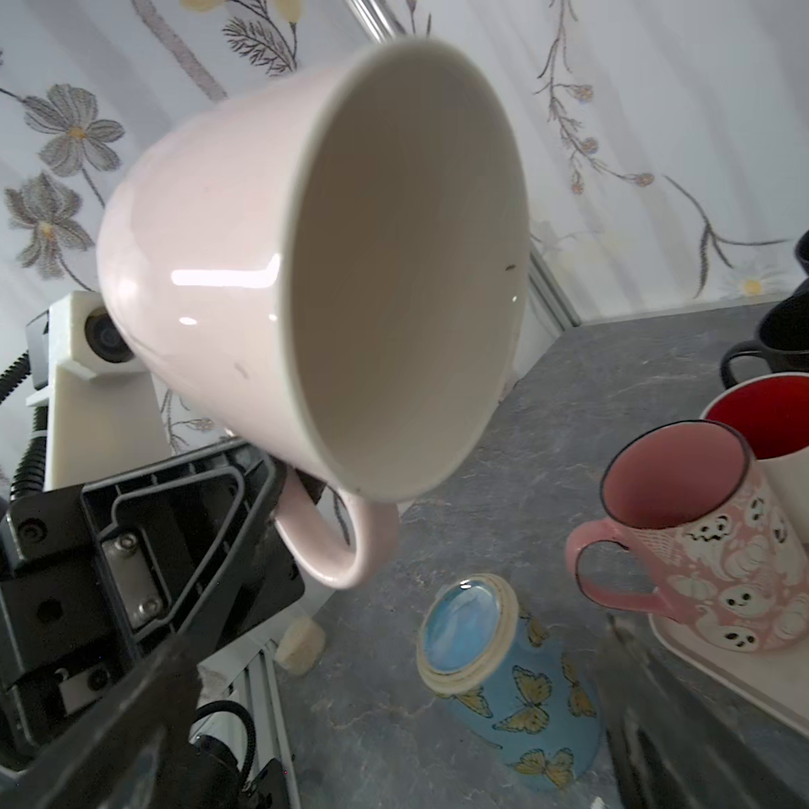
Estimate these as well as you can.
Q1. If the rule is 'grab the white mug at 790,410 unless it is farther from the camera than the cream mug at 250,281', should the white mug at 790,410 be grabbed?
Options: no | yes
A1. no

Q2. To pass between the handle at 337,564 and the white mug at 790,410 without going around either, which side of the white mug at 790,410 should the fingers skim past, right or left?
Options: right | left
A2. left

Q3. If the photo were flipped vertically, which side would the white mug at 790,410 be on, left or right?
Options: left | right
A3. right

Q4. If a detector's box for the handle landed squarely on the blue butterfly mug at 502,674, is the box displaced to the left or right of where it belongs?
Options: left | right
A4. right

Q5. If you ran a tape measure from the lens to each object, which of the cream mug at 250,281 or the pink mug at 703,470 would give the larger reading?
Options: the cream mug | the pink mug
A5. the pink mug

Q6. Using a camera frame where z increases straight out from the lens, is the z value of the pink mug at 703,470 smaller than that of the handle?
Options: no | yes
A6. no

